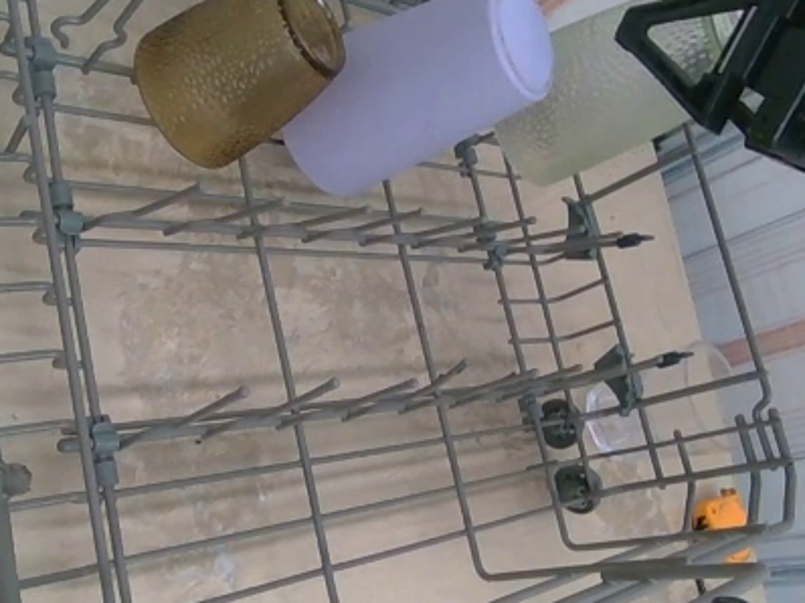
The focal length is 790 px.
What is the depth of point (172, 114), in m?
0.364
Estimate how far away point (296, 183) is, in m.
0.501
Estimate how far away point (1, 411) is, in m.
0.350
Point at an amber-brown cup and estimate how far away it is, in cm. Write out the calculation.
Position in the image: (225, 71)
Opposite edges: (155, 119), (326, 8)
Apparent size = sqrt((326 - 155)^2 + (119 - 8)^2) = 204 px
Actual size: about 9.5 cm
Distance = focal length * actual size / apparent size = 790 * 9.5 / 204 = 36.8 cm
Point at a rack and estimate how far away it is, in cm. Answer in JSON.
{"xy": [176, 508], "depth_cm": 39.1}
